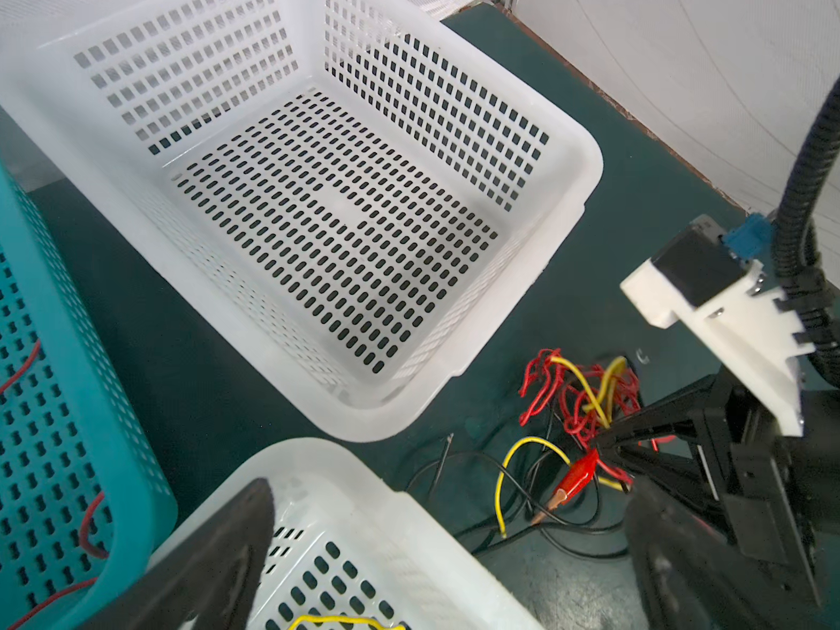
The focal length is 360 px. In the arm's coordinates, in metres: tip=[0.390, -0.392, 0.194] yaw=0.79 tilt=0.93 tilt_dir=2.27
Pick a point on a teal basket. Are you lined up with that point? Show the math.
Teal basket: pixel (52, 445)
Where the gripper would land, going straight down: (422, 495)
Offset right in the picture ≈ -0.234 m
Offset up in the picture ≈ 0.026 m
Picture right, in the arm's axes = (cos(yaw), sin(yaw)) = (cos(0.79), sin(0.79)) = (0.704, 0.710)
Picture up, in the arm's axes = (-sin(yaw), cos(yaw)) = (-0.710, 0.704)
Move = offset right · picture right + offset up · picture up = -0.234 · (0.704, 0.710) + 0.026 · (-0.710, 0.704) = (-0.183, -0.148) m
Goal = tip + move = (0.390, -0.392) + (-0.183, -0.148) = (0.207, -0.540) m
Distance to move = √((-0.183)² + (-0.148)²) = 0.235 m
Lined up (within 0.02 m)? 0.235 ≥ 0.02, so no
